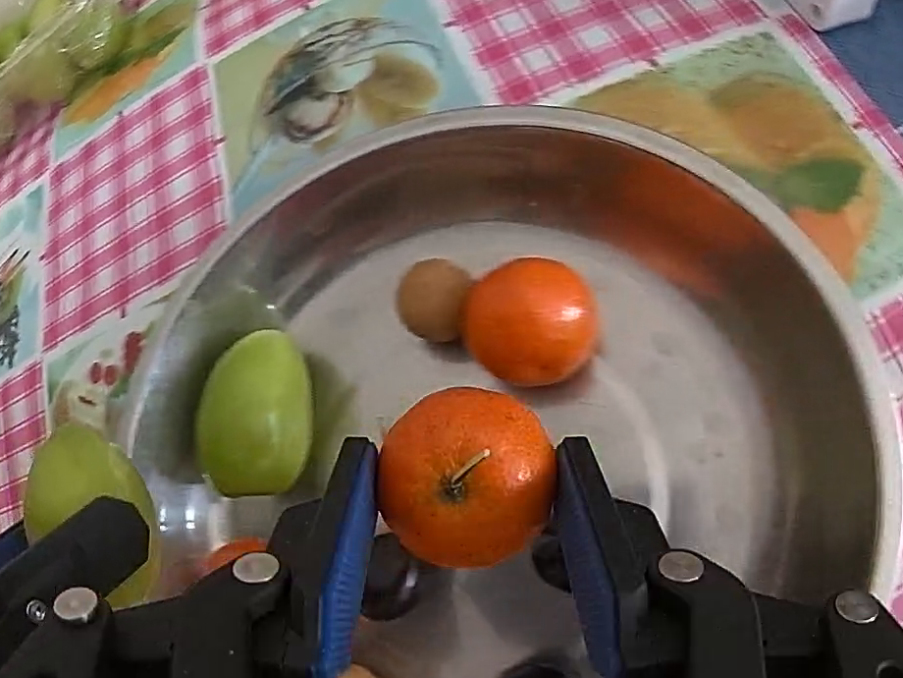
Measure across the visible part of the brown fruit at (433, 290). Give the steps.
Actual size: about 2.5 cm
Opposite edges: (422, 338), (441, 258)
Size in the image = sqrt((441 - 422)^2 + (338 - 258)^2) = 82 px
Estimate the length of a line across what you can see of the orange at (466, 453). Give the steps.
Actual size: about 3.7 cm
Opposite edges: (466, 387), (466, 567)
Size in the image = 567 - 387 = 180 px
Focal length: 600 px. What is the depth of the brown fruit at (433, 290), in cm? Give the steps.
Depth = focal length * actual size / size in the image = 600 * 2.5 / 82 = 18.3 cm
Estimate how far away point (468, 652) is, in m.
0.156
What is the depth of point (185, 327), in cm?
19.0
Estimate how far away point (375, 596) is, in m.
0.151
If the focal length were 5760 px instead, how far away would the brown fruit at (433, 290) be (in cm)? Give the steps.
Depth = focal length * actual size / size in the image = 5760 * 2.5 / 82 = 175.6 cm
